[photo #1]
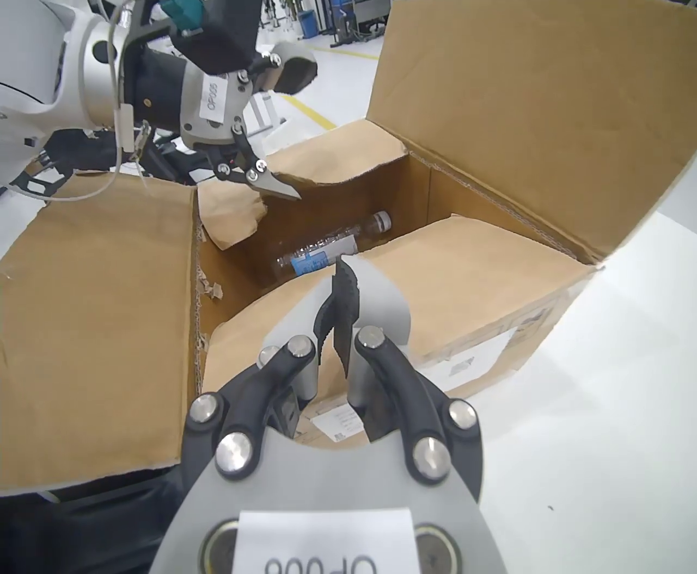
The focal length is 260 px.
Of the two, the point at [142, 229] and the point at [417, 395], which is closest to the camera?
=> Pretty sure it's the point at [417, 395].
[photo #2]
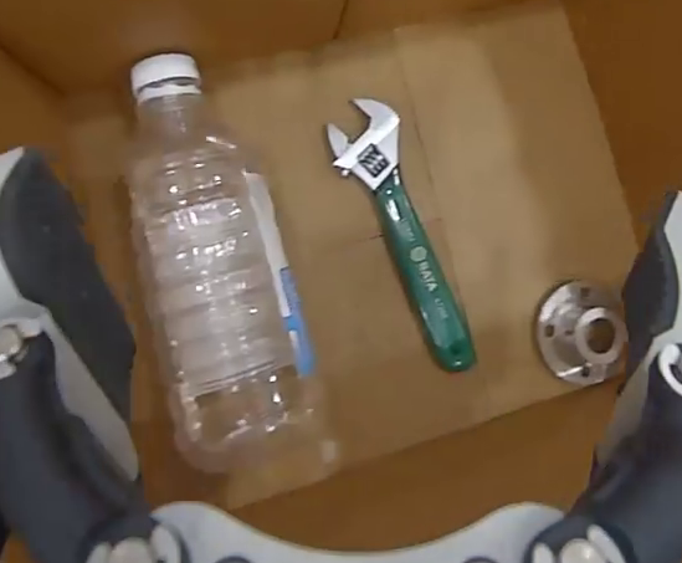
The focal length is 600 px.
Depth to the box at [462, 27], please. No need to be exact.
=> It's roughly 12 inches from the lens.
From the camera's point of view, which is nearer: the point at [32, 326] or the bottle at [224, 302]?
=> Going with the point at [32, 326].
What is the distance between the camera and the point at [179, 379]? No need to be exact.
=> Approximately 10 inches.
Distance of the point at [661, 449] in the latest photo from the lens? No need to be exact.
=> Its depth is about 3 inches.
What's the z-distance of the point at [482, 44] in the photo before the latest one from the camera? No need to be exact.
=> 7 inches, roughly.
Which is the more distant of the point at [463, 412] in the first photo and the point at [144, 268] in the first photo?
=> The point at [144, 268] in the first photo is more distant.
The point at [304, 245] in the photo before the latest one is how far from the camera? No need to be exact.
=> The camera is 14 inches from the point at [304, 245] in the photo before the latest one.
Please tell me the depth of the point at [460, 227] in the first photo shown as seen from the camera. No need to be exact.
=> Depth: 8 inches.
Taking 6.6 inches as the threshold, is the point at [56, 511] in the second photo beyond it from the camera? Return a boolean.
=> False
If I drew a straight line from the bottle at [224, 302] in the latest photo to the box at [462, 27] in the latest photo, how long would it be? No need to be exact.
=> It comes to 8 inches.
